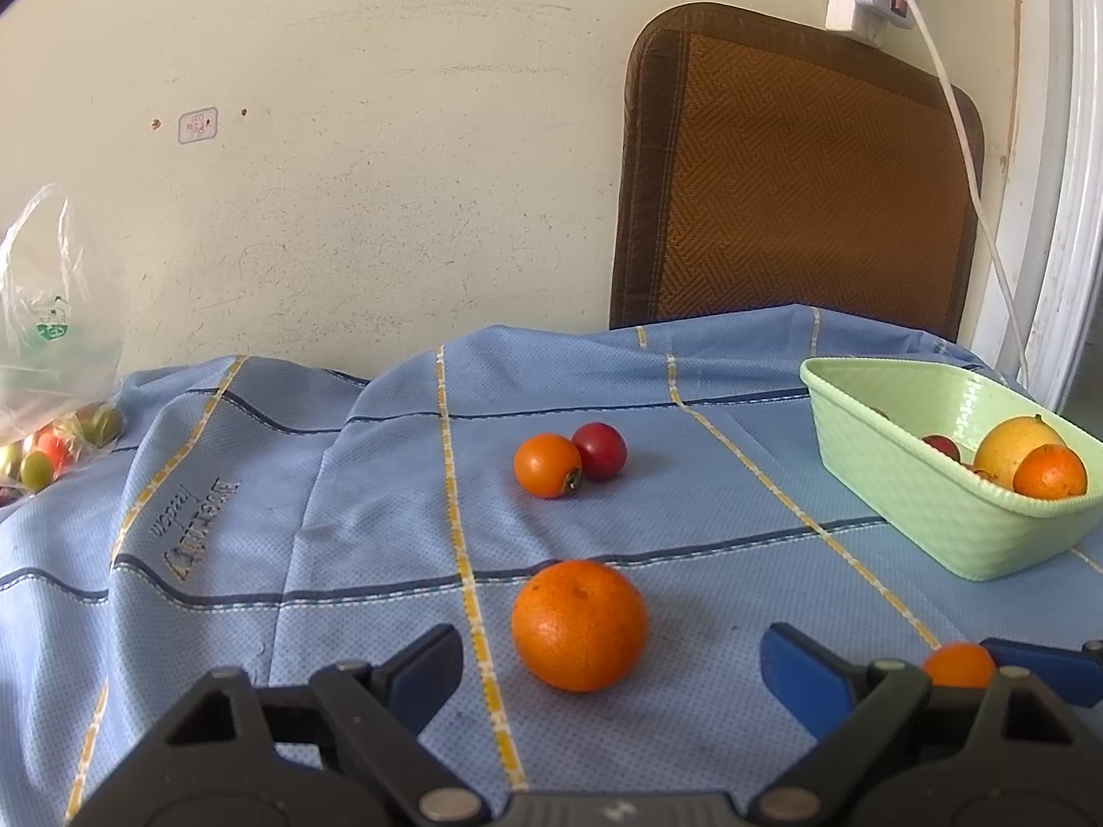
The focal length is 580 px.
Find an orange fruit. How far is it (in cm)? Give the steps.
Location: (576, 617)
Endpoints: (511, 626), (647, 626)
Size in the image = 647 - 511 = 136 px
Physical size: about 3.9 cm
Depth = focal length * physical size / size in the image = 580 * 3.9 / 136 = 16.6 cm
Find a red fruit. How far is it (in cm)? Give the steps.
Location: (603, 447)
Endpoints: (591, 424), (611, 477)
Size in the image = sqrt((611 - 591)^2 + (477 - 424)^2) = 57 px
Physical size: about 2.7 cm
Depth = focal length * physical size / size in the image = 580 * 2.7 / 57 = 27.5 cm
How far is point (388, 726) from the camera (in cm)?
7.4
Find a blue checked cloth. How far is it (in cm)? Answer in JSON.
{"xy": [269, 513], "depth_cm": 22.6}
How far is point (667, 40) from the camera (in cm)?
29.5
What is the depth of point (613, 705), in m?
0.160
